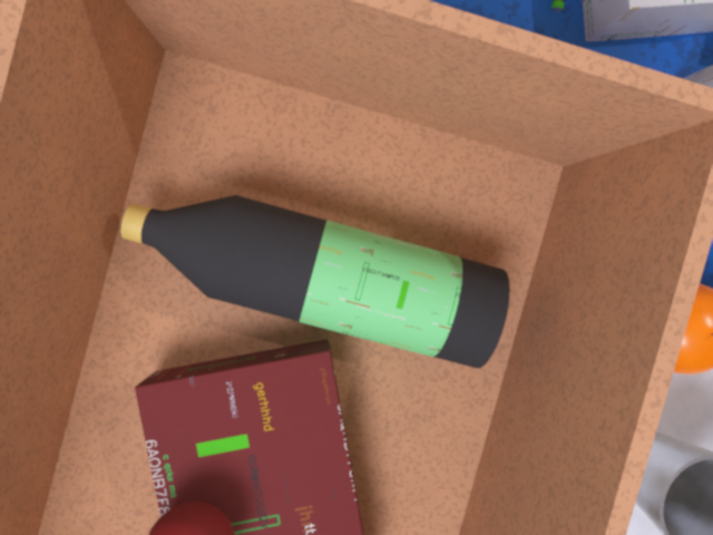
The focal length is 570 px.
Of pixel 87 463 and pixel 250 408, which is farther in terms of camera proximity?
pixel 87 463

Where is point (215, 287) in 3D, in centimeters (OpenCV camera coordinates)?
(-10.9, 1.5, 44.6)

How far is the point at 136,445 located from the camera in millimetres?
523

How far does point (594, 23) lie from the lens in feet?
1.691

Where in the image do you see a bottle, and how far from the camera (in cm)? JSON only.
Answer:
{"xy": [331, 275], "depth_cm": 43.9}

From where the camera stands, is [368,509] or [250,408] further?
[368,509]

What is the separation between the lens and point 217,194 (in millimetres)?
517

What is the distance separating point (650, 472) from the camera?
47.2 cm

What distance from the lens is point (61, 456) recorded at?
519mm

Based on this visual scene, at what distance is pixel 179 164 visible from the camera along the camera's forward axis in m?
0.514

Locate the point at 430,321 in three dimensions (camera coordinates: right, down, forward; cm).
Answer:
(5.8, 4.2, 44.7)

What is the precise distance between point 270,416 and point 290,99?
0.277 meters

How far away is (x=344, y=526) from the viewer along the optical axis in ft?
1.564

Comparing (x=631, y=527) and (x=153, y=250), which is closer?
(x=153, y=250)

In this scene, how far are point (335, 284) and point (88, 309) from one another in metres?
0.223

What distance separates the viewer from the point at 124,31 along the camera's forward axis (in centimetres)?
41.7

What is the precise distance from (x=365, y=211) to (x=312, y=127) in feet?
0.294

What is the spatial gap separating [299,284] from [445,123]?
0.192m
